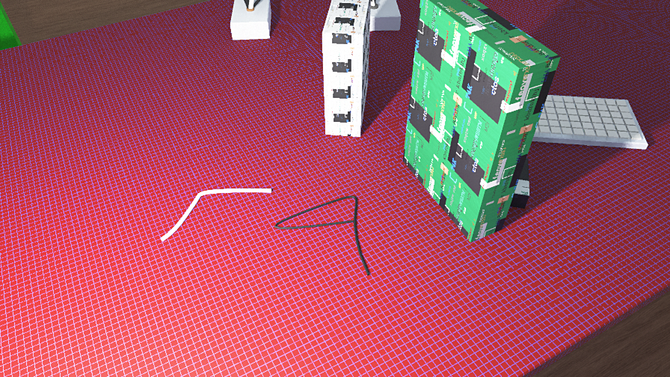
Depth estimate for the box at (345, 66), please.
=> Approximately 0.812 m.
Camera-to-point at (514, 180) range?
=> Approximately 0.678 m.
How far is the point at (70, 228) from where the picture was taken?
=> Approximately 0.771 m.
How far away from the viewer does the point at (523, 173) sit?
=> Approximately 0.797 m.
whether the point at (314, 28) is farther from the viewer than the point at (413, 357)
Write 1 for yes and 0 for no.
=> 1
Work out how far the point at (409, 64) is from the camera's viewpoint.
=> Approximately 1.078 m.
